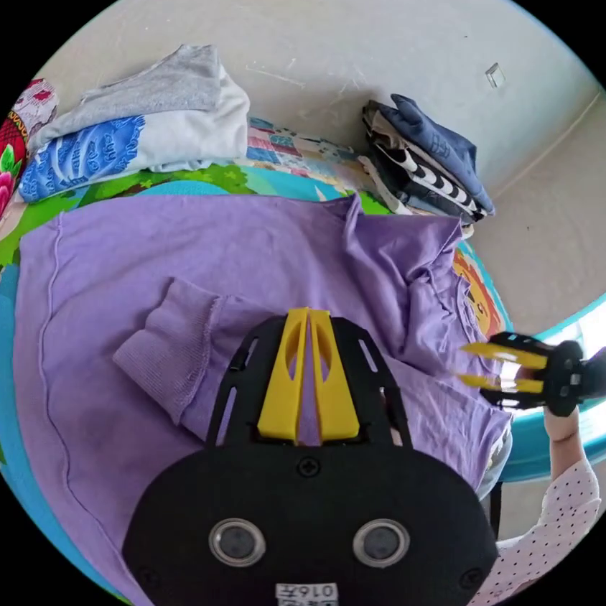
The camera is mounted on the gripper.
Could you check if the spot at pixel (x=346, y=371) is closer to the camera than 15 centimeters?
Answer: yes
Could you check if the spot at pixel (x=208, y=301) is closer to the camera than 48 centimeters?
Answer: yes
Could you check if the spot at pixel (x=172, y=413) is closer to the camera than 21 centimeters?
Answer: yes
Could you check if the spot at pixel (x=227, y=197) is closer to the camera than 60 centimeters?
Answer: yes
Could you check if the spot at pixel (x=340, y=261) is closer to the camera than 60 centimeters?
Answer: yes
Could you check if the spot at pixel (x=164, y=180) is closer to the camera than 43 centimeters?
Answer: yes
